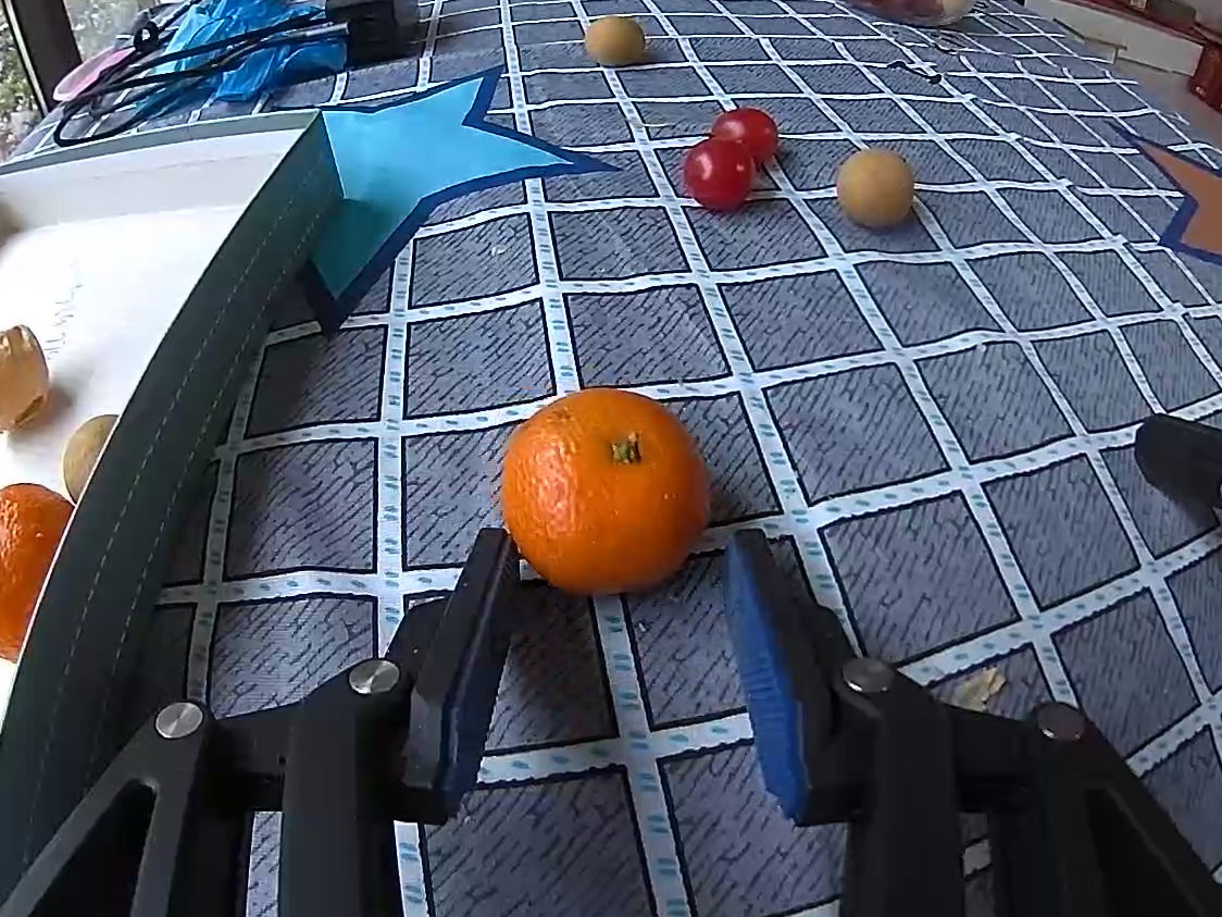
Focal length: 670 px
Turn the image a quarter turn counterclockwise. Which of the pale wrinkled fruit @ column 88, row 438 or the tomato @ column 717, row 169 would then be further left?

the tomato

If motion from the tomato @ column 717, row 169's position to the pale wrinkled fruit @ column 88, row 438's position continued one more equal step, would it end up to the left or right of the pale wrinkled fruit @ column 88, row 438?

left

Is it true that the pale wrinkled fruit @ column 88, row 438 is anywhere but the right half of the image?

yes

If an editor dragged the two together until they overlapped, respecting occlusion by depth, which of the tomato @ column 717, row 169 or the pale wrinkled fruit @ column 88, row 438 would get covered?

the tomato

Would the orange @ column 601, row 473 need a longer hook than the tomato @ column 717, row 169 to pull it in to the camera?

no

